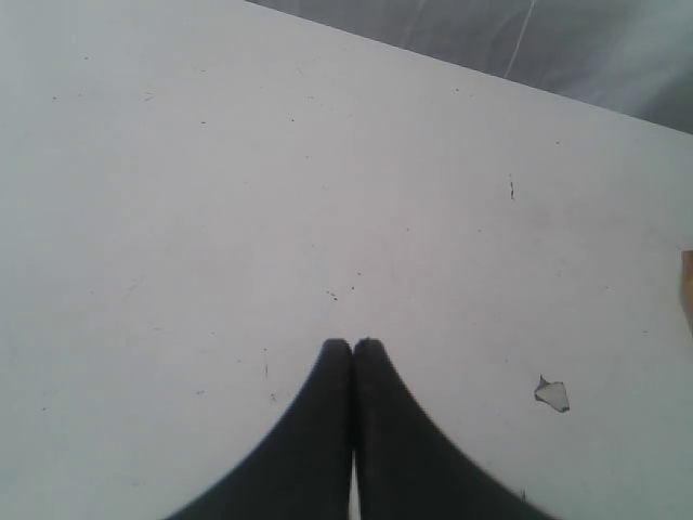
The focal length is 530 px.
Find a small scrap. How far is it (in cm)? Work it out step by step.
Position in the image: (552, 394)
Edge pixels: (537, 387), (568, 400)
Apparent size = √((568 - 537)² + (400 - 387)²) = 34 px
Real size ≈ 1.8 cm
Distance from the camera = focal length · real size / apparent size = 530 · 1.8 / 34 = 28.1 cm
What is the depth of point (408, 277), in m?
0.347
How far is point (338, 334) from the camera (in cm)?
29.8
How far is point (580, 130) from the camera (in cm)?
58.7
